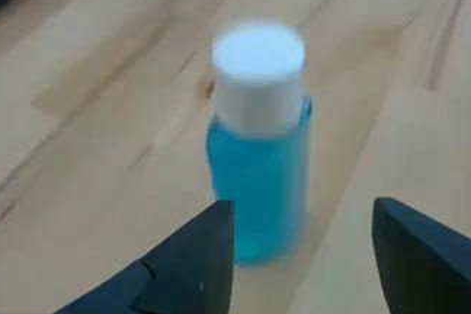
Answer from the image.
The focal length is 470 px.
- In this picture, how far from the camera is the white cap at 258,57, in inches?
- ~4.4 in
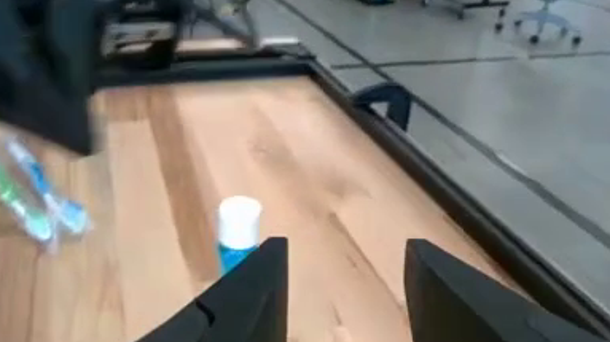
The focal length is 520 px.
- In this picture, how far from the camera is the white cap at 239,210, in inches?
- ~10.9 in
